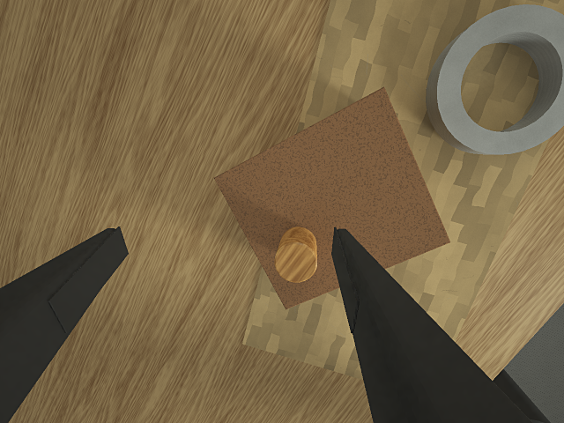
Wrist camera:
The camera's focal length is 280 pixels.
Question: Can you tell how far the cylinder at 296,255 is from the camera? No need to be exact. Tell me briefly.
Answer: Around 176 mm.

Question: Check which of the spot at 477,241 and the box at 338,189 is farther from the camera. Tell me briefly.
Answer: The spot at 477,241 is further.

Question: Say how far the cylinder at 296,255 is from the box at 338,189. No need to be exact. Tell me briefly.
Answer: Around 59 mm.

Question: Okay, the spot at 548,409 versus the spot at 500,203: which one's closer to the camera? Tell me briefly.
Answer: Closer: the spot at 500,203

